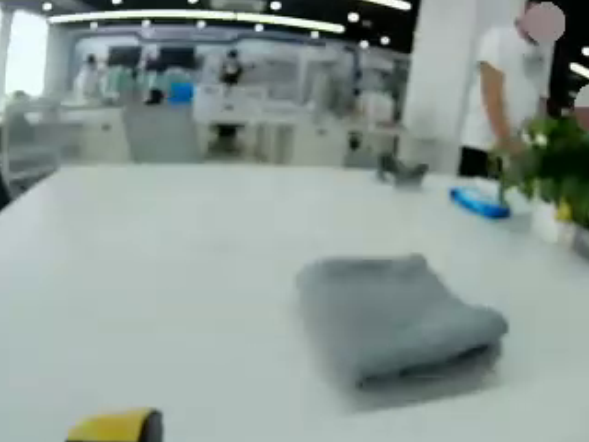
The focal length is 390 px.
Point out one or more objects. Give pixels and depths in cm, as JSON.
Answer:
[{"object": "white table", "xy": [142, 297], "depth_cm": 45.2}, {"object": "potted plant", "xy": [584, 177], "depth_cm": 63.8}, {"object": "grey folded towel", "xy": [396, 319], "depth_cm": 37.5}, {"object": "person", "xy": [510, 85], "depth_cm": 155.3}]

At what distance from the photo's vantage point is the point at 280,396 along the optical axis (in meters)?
0.31

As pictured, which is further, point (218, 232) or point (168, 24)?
point (168, 24)

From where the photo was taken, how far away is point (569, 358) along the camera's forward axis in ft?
1.16

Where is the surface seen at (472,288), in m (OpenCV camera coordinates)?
(0.256, 0.097, 0.521)

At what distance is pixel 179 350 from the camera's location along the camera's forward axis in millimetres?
362

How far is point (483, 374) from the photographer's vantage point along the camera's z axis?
1.104 ft

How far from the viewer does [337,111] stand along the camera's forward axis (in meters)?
3.48

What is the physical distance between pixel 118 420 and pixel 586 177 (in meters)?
0.85

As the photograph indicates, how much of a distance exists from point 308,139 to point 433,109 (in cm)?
140.7

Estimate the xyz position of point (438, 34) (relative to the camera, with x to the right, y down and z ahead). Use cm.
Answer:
(134.0, -189.6, 339.8)

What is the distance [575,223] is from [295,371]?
70.0 centimetres

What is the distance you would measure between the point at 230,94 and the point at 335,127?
37.60 inches

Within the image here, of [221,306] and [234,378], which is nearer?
[234,378]

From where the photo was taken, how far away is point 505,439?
0.833 feet

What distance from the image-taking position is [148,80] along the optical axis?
4816 mm

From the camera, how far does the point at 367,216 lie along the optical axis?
82.1 cm

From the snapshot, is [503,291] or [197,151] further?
[197,151]
